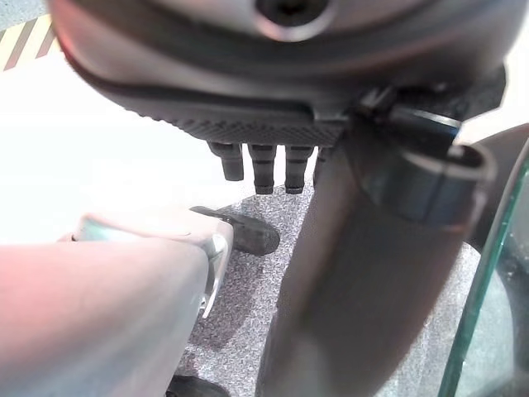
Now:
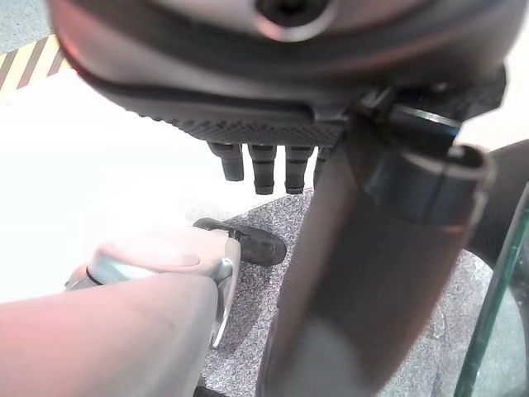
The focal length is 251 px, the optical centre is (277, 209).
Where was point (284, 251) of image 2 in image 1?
[278, 240]
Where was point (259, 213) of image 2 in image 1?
[252, 202]
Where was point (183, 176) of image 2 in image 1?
[175, 163]
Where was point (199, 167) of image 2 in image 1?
[192, 154]
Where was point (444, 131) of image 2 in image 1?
on the gripper
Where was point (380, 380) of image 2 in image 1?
on the gripper
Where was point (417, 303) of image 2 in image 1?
on the gripper
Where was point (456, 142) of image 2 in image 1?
on the gripper
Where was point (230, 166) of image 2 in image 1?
on the gripper
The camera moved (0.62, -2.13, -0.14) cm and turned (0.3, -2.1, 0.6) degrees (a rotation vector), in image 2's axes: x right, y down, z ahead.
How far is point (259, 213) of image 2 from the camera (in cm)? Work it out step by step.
Same point in image 1: (252, 202)
Lens distortion: small
Corrected for the turn = (252, 202) rotated by (-0.3, 2.1, -0.6) degrees = (261, 204)
Disparity in y = 204 - 213 = -9 px, too small to triangulate
Depth ~ 55.8 cm
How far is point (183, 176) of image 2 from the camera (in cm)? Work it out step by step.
Same point in image 1: (175, 163)
Lens distortion: small
Corrected for the turn = (175, 163) rotated by (-0.3, 2.1, -0.6) degrees = (185, 166)
Disparity in y = 166 - 176 = -10 px
Pixels from centre = 166 - 209 = -43 px
Depth = (focal length * move down - pixels from centre * move ahead) / disparity = (251 * (-2.13) - (-43) * (-0.14)) / (-10) = (-534.63 - 6.02) / (-10) = -540.65 / (-10) = 54.1 cm
